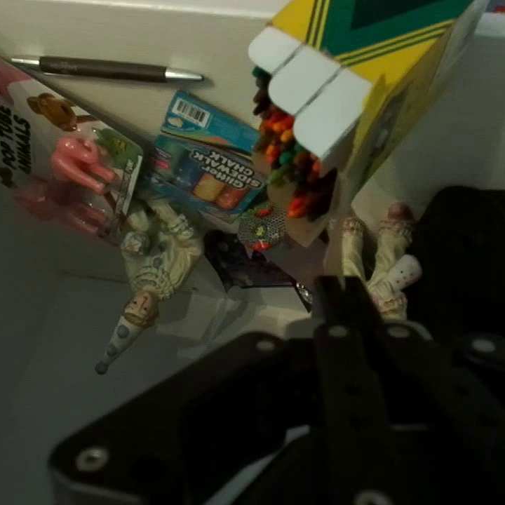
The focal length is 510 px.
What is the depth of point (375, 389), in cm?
9.7
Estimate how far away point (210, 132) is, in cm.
35.3
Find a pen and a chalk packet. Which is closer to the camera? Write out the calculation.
Pen: at (143, 72), depth ≈ 34.3 cm
Chalk packet: at (202, 174), depth ≈ 39.2 cm
Comparison: 34.3 < 39.2
Answer: pen
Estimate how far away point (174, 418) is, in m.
0.095
